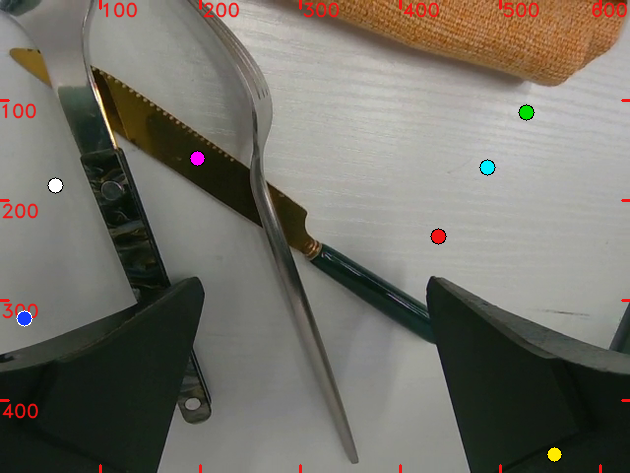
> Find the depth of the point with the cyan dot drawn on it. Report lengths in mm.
167
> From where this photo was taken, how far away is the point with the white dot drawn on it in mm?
126
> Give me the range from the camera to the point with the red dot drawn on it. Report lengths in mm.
171
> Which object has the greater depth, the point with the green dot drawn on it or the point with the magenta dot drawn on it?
point with the green dot drawn on it
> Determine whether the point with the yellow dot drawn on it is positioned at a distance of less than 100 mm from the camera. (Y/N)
Y
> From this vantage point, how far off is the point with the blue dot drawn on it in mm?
137
